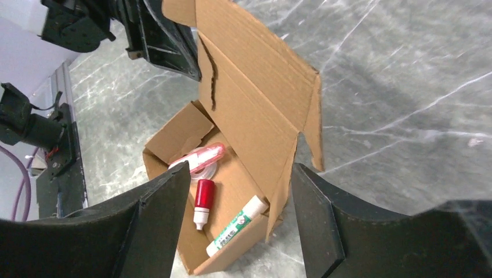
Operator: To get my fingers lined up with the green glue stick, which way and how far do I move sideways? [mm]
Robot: 4mm to the right
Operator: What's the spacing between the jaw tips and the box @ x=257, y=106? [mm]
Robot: 72mm
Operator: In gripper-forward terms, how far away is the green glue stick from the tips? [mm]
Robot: 30mm
